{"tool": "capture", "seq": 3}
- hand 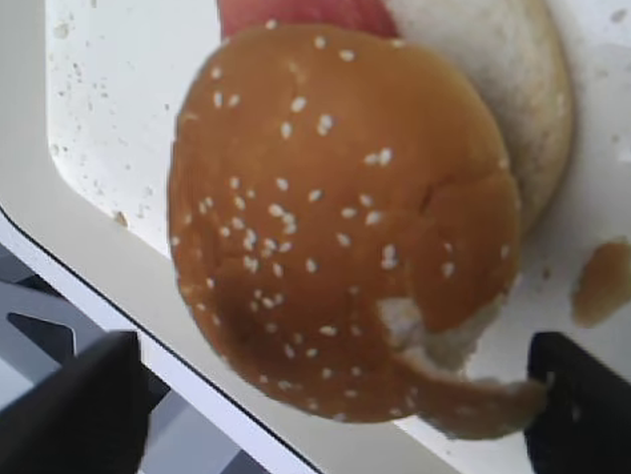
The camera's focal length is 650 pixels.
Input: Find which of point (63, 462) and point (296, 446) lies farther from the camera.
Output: point (296, 446)
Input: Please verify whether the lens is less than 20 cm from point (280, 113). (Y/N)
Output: Y.
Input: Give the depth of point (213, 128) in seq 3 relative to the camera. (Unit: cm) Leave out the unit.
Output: 12.5
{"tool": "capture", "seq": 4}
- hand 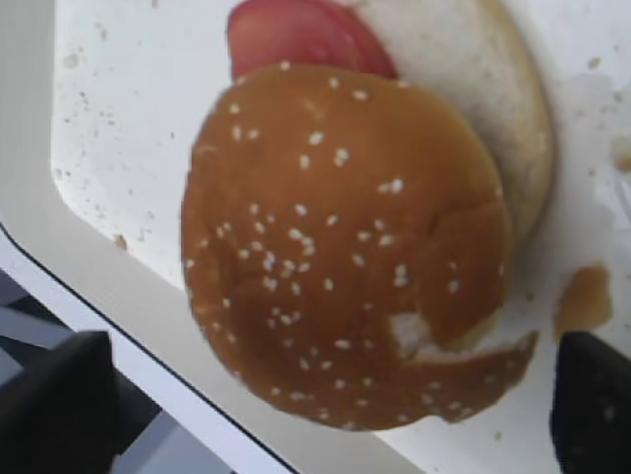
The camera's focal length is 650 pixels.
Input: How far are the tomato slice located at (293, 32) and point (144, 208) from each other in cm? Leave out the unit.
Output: 11.7
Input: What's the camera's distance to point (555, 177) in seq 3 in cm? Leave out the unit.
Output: 13.6
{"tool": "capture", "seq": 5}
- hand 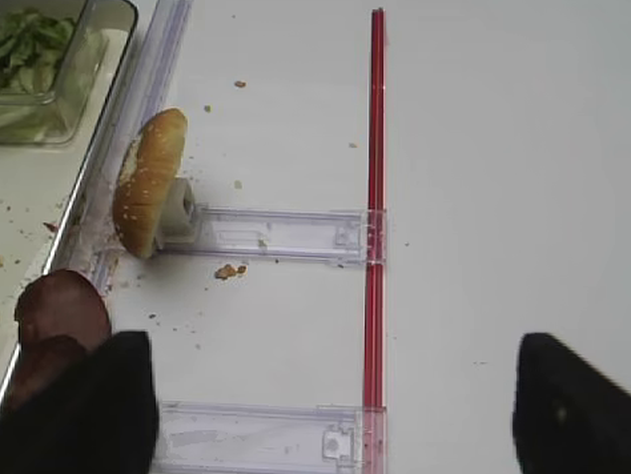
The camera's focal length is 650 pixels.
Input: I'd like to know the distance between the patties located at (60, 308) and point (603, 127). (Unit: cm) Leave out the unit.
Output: 37.2
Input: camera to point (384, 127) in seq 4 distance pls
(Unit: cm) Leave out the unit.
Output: 12.2
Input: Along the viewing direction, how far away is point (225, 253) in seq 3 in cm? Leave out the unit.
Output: 13.0
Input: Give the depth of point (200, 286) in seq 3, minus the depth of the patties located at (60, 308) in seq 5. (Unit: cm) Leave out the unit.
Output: -20.0
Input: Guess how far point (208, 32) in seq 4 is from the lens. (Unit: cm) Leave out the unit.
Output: 19.9
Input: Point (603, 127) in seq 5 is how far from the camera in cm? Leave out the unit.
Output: 45.5
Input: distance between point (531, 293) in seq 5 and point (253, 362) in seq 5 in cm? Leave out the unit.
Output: 16.7
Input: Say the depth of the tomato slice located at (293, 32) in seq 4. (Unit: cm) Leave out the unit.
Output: 15.4
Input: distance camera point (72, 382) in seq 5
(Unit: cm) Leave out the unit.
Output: 9.9
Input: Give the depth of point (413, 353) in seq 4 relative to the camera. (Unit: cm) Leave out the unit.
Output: 13.1
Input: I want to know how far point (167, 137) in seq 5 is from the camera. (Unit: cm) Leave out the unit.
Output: 34.3
